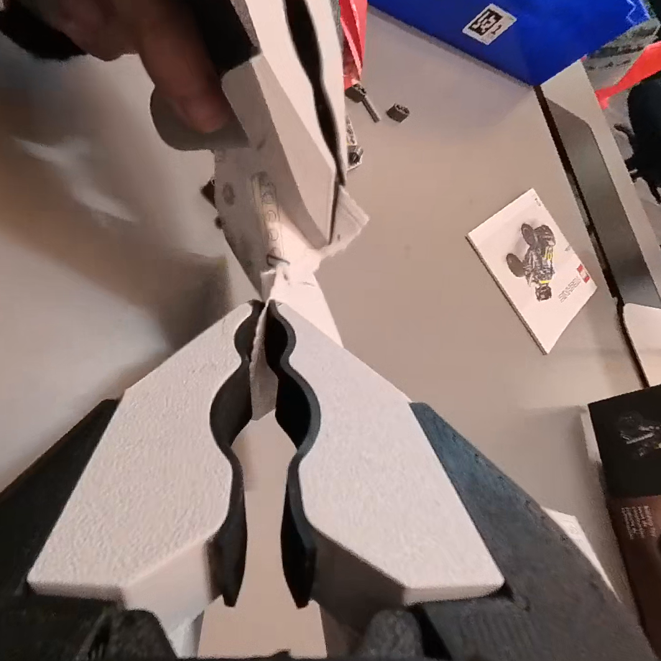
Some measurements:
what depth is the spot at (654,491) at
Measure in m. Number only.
0.344

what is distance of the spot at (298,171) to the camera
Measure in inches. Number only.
6.3

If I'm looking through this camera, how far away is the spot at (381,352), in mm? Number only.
280

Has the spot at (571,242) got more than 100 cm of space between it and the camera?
No

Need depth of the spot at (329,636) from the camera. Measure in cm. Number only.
19.2

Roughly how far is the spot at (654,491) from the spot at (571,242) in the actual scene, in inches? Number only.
9.3

